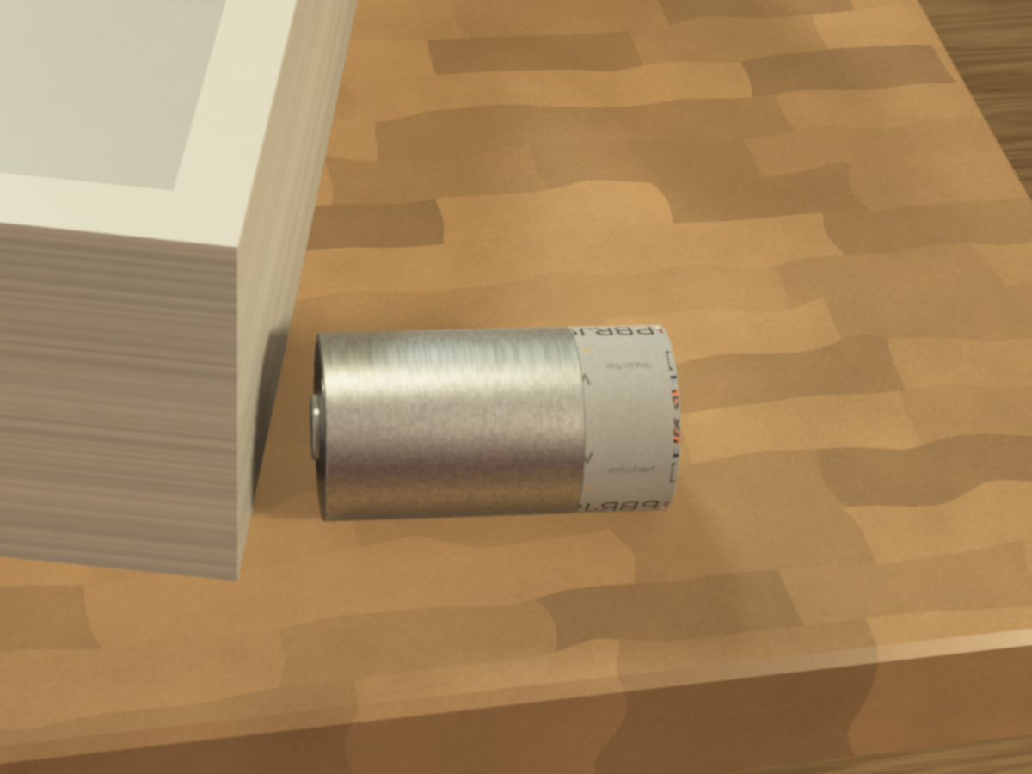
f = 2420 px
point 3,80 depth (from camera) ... 51.0 centimetres.
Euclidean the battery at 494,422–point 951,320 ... 11.7 centimetres.
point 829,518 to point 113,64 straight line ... 18.7 centimetres.
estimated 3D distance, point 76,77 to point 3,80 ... 1.5 centimetres.
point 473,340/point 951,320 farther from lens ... Point 951,320.
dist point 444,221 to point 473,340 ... 7.9 centimetres.
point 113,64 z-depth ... 51.7 centimetres.
